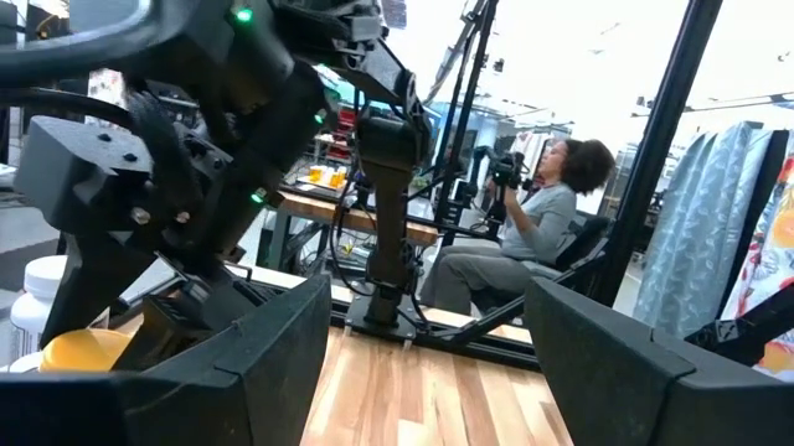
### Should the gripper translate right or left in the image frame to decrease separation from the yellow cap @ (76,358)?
left

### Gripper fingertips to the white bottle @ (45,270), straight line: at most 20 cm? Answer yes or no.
no

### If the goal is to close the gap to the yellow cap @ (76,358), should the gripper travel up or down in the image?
down

